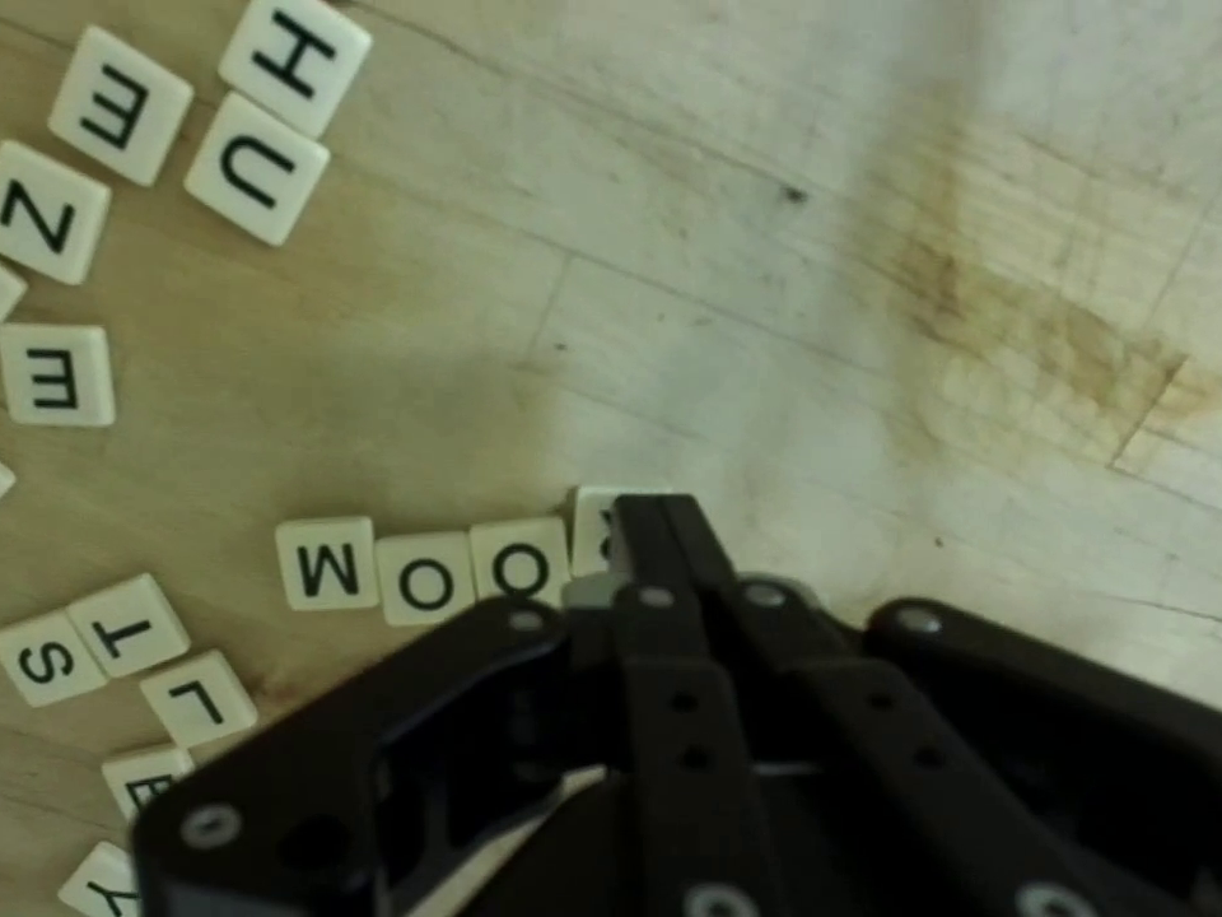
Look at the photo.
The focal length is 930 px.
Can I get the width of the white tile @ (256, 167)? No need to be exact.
About 0.02 meters.

